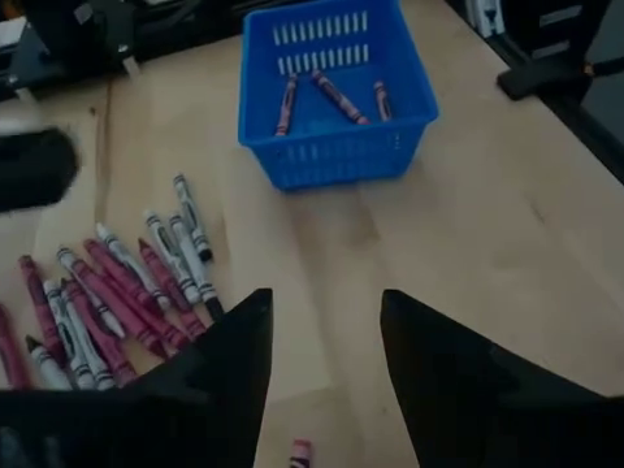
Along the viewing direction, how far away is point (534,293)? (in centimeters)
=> Approx. 23 cm.
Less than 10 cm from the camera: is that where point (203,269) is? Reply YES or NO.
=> NO.
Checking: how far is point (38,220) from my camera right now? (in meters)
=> Approx. 0.30 m.
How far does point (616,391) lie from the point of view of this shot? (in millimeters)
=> Approx. 194 mm.
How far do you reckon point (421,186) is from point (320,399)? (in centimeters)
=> Approx. 15 cm.
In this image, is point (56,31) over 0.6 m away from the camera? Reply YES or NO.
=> NO.
